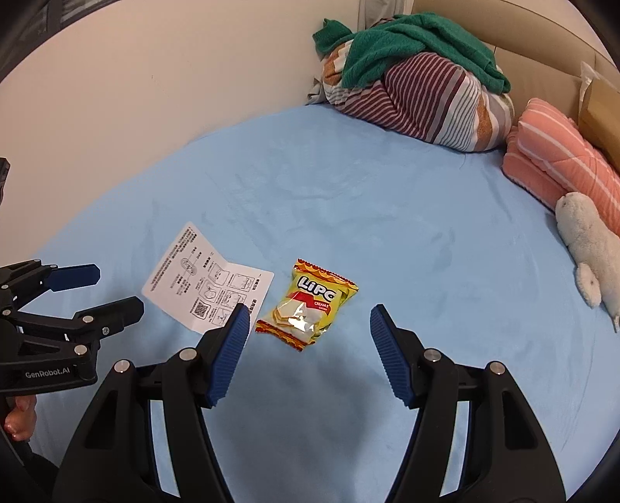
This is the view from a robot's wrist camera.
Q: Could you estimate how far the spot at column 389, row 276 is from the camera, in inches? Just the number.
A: 9.6
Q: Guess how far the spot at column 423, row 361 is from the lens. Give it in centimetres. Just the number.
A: 7.4
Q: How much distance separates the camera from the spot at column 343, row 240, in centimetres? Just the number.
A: 28.1
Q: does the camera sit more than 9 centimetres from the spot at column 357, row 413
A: yes
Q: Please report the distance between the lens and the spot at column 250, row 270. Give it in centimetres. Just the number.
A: 25.5
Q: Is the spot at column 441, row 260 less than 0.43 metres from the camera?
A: yes
